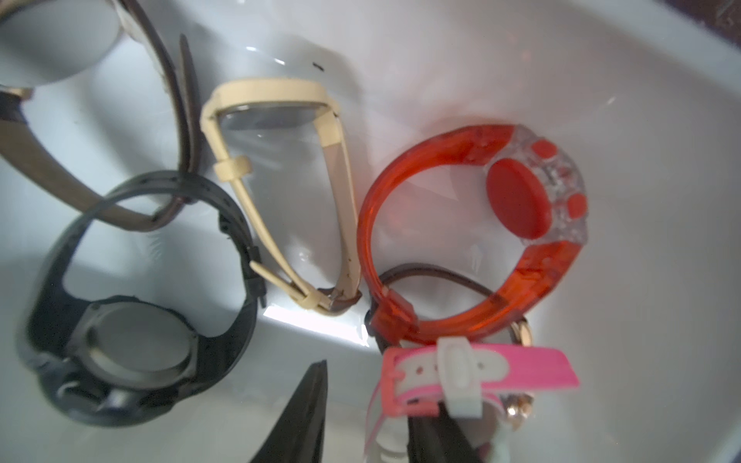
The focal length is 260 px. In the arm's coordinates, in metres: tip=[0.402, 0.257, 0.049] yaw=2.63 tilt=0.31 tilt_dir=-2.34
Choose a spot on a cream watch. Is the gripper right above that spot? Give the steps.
Cream watch: pixel (280, 160)
Spot straight below the gripper: (360, 331)
Error right in the picture ≈ -0.033 m
Error up in the picture ≈ 0.073 m
Picture right, in the arm's axes = (cos(yaw), sin(yaw)) = (cos(2.63), sin(2.63)) = (-0.872, 0.490)
Picture up, in the arm's axes = (-sin(yaw), cos(yaw)) = (-0.490, -0.872)
Move = error right * picture right + error up * picture up = -0.033 * (-0.872, 0.490) + 0.073 * (-0.490, -0.872) = (-0.007, -0.080) m
Target = tip + move = (0.402, 0.257) + (-0.007, -0.080) = (0.395, 0.177) m
Distance to move = sqrt((-0.007)^2 + (-0.080)^2) = 0.080 m
Lined up (within 0.02 m)? 0.080 >= 0.02, so no
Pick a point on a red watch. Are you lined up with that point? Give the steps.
Red watch: pixel (481, 224)
Spot straight below the gripper: (360, 331)
Error right in the picture ≈ 0.053 m
Error up in the picture ≈ 0.048 m
Picture right, in the arm's axes = (cos(yaw), sin(yaw)) = (cos(2.63), sin(2.63)) = (-0.872, 0.490)
Picture up, in the arm's axes = (-sin(yaw), cos(yaw)) = (-0.490, -0.872)
Move = error right * picture right + error up * picture up = 0.053 * (-0.872, 0.490) + 0.048 * (-0.490, -0.872) = (-0.070, -0.016) m
Target = tip + move = (0.402, 0.257) + (-0.070, -0.016) = (0.332, 0.241) m
Distance to move = sqrt((-0.070)^2 + (-0.016)^2) = 0.072 m
Lined up (within 0.02 m)? 0.072 >= 0.02, so no
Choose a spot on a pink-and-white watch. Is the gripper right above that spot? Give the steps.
Pink-and-white watch: pixel (481, 368)
Spot straight below the gripper: (360, 331)
Error right in the picture ≈ 0.028 m
Error up in the picture ≈ 0.021 m, after correcting for the viewing angle (in raw pixels, the point is below the landing spot)
Picture right, in the arm's axes = (cos(yaw), sin(yaw)) = (cos(2.63), sin(2.63)) = (-0.872, 0.490)
Picture up, in the arm's axes = (-sin(yaw), cos(yaw)) = (-0.490, -0.872)
Move = error right * picture right + error up * picture up = 0.028 * (-0.872, 0.490) + 0.021 * (-0.490, -0.872) = (-0.035, -0.005) m
Target = tip + move = (0.402, 0.257) + (-0.035, -0.005) = (0.367, 0.252) m
Distance to move = sqrt((-0.035)^2 + (-0.005)^2) = 0.035 m
Lined up (within 0.02 m)? 0.035 >= 0.02, so no
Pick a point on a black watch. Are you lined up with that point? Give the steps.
Black watch: pixel (120, 341)
Spot straight below the gripper: (360, 331)
Error right in the picture ≈ -0.082 m
Error up in the picture ≈ 0.016 m, after correcting for the viewing angle (in raw pixels, the point is below the landing spot)
Picture right, in the arm's axes = (cos(yaw), sin(yaw)) = (cos(2.63), sin(2.63)) = (-0.872, 0.490)
Picture up, in the arm's axes = (-sin(yaw), cos(yaw)) = (-0.490, -0.872)
Move = error right * picture right + error up * picture up = -0.082 * (-0.872, 0.490) + 0.016 * (-0.490, -0.872) = (0.064, -0.054) m
Target = tip + move = (0.402, 0.257) + (0.064, -0.054) = (0.466, 0.203) m
Distance to move = sqrt(0.064^2 + (-0.054)^2) = 0.084 m
Lined up (within 0.02 m)? 0.084 >= 0.02, so no
